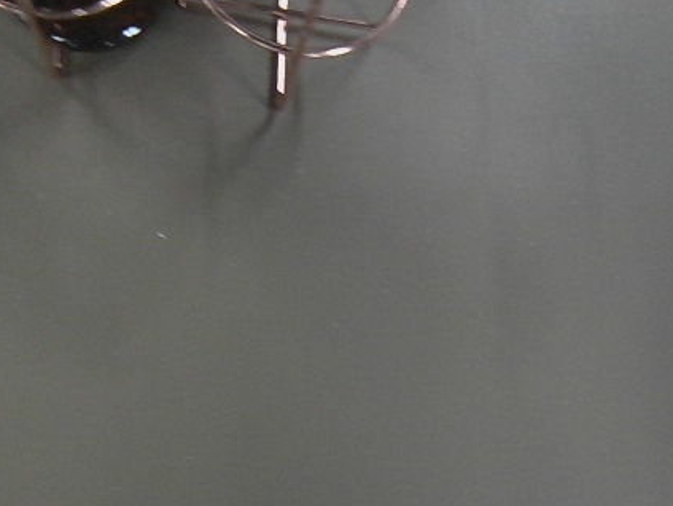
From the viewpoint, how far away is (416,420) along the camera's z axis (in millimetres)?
315

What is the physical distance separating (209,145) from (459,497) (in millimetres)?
184

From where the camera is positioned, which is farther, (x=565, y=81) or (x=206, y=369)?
(x=565, y=81)

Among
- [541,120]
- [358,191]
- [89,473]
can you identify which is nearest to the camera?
[89,473]

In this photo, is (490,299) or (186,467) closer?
(186,467)

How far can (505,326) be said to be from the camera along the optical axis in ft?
1.084

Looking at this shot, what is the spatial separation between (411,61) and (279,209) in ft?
0.309

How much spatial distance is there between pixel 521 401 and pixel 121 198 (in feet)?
0.631

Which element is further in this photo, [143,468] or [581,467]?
[581,467]

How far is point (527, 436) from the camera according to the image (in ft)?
1.063

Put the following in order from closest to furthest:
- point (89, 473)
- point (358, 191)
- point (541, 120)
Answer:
point (89, 473), point (358, 191), point (541, 120)

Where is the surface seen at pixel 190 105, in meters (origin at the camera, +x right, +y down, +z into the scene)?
(-0.061, -0.062, 0.317)

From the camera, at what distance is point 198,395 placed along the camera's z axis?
29.8cm

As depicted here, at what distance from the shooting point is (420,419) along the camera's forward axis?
1.036ft

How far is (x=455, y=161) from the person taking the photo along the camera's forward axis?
339mm

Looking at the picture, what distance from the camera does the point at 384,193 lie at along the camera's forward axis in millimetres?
329

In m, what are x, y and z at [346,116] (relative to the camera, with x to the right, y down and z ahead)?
(0.004, -0.060, 0.331)

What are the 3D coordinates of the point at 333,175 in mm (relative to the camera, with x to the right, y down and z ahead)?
(-1, -34, 325)

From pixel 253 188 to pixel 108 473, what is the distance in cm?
12.8

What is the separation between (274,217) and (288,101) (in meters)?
0.052

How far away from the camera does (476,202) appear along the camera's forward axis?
338 millimetres

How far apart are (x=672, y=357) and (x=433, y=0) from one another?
0.203m

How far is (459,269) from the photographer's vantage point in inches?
13.02
